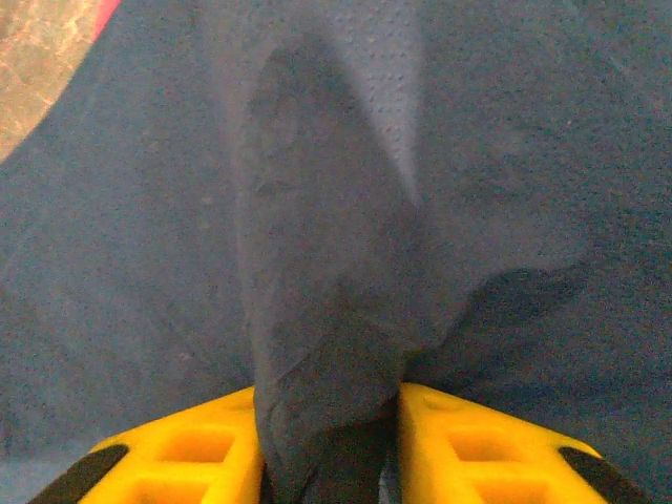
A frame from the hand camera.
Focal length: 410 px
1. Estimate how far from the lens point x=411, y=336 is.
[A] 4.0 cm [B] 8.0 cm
B
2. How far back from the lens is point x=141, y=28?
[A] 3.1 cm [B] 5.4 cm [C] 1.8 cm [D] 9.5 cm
D
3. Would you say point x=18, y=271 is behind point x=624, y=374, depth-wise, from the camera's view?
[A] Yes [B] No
A
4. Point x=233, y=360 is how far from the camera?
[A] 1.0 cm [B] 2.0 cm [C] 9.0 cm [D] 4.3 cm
C
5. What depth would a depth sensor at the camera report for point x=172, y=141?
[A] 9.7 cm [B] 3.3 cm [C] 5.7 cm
A
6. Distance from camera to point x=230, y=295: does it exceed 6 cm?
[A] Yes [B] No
A
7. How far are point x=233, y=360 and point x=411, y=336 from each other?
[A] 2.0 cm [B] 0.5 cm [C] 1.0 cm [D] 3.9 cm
D
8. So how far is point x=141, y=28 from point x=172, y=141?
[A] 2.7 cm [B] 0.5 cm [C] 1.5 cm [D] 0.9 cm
A
